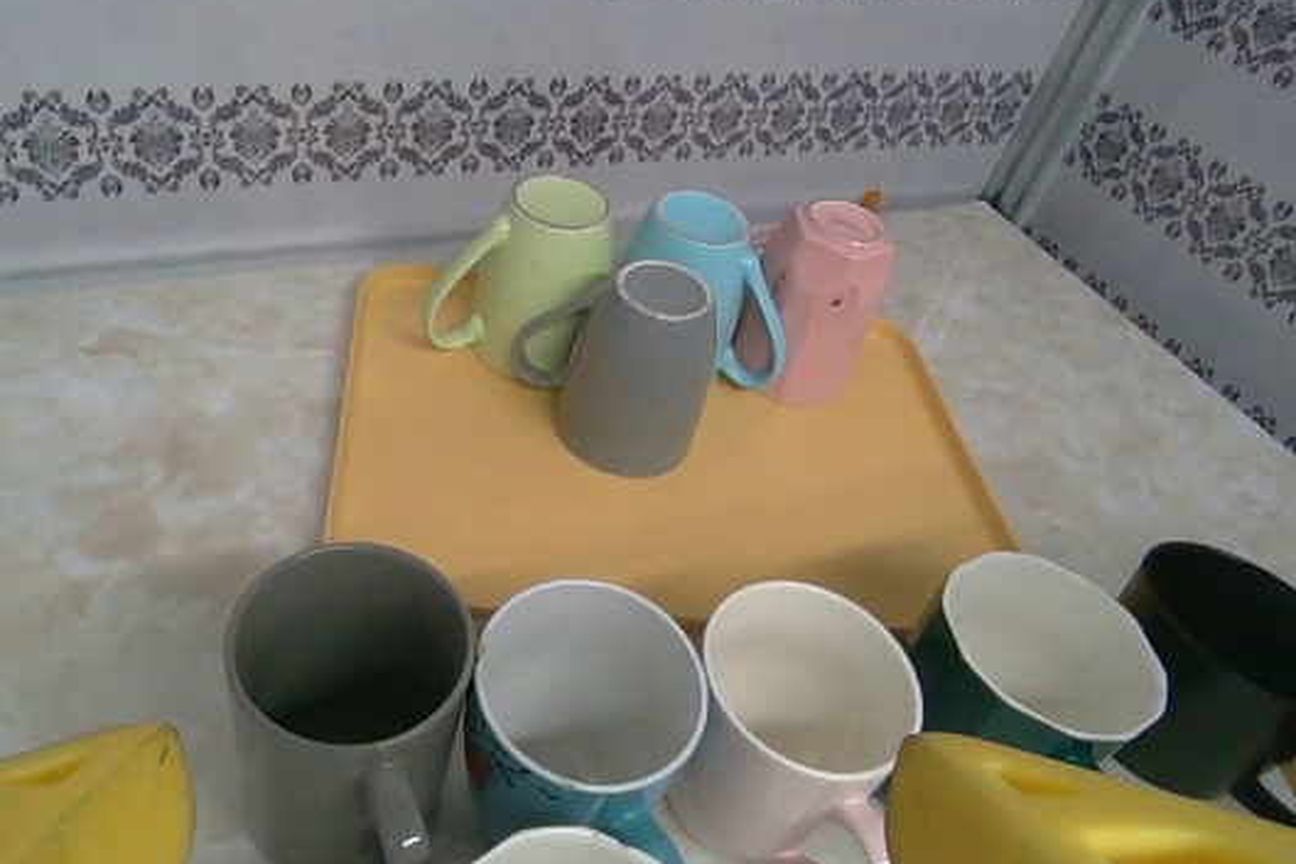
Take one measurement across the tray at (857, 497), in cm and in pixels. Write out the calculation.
Real size ≈ 38.4 cm
Opposite edges: (339, 425), (995, 505)
Size in the image = sqrt((995 - 339)^2 + (505 - 425)^2) = 661 px
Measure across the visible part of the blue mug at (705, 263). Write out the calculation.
Real size ≈ 11.8 cm
Opposite edges: (652, 205), (784, 350)
Size in the image = sqrt((784 - 652)^2 + (350 - 205)^2) = 196 px
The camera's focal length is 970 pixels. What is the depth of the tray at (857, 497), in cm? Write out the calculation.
Distance = focal length * real size / size in the image = 970 * 38.4 / 661 = 56.4 cm
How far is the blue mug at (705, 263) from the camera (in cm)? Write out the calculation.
Distance = focal length * real size / size in the image = 970 * 11.8 / 196 = 58.4 cm
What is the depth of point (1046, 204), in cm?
90.0
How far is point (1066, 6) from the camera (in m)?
0.802
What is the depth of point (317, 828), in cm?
32.2
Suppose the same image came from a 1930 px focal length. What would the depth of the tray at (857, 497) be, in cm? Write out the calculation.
Distance = focal length * real size / size in the image = 1930 * 38.4 / 661 = 112.1 cm
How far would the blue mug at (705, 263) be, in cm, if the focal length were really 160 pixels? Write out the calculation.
Distance = focal length * real size / size in the image = 160 * 11.8 / 196 = 9.6 cm
